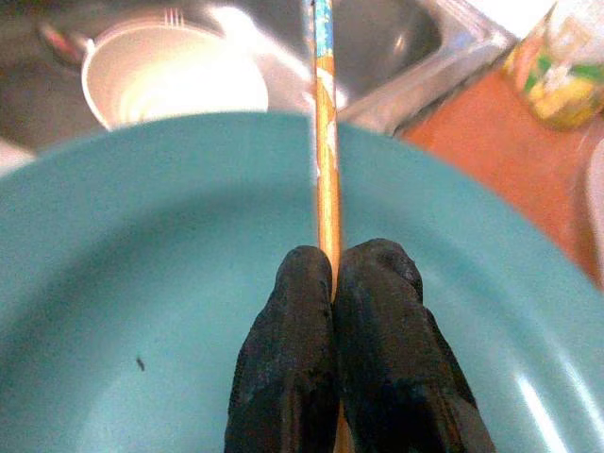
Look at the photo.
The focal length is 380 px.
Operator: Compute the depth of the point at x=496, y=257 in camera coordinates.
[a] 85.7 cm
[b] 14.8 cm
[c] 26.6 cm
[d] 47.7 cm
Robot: b
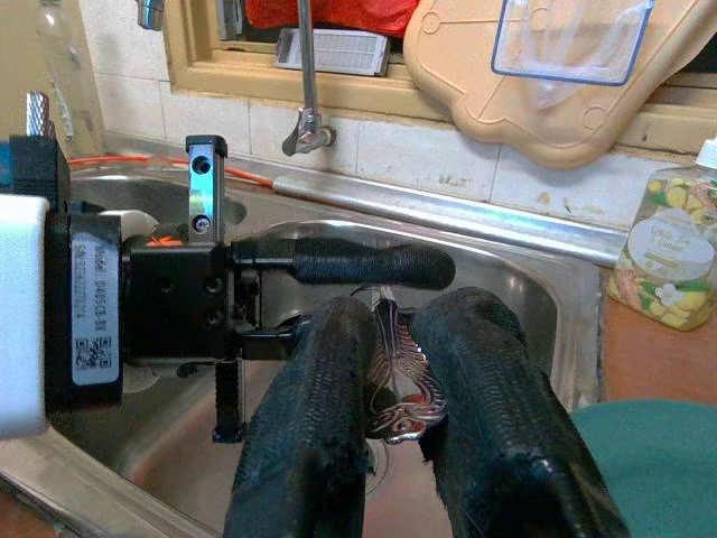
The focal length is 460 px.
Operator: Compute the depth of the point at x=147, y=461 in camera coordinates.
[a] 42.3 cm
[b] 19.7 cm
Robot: a
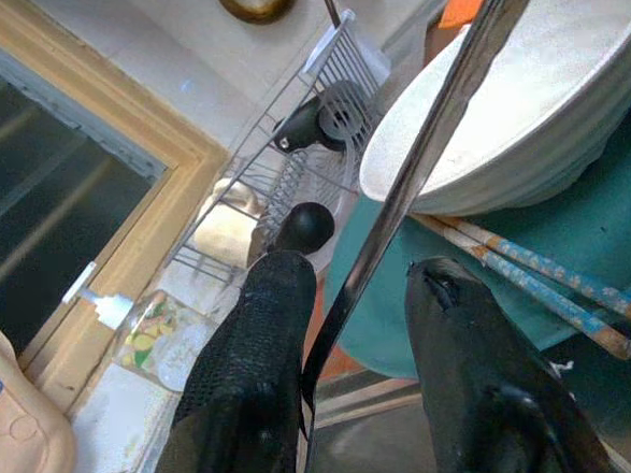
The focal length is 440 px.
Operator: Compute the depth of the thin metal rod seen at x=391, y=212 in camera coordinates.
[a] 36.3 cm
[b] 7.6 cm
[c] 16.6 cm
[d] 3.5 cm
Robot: b
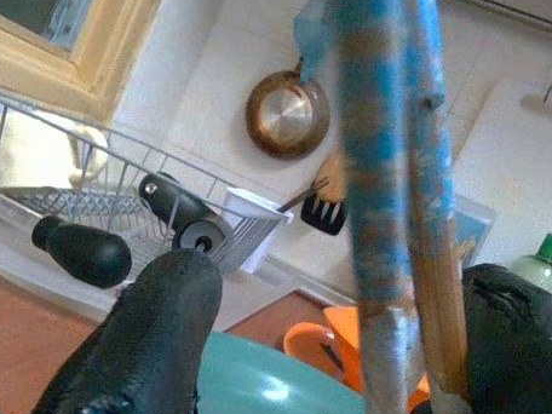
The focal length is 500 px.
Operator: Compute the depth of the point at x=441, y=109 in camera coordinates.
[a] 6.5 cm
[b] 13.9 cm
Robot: a
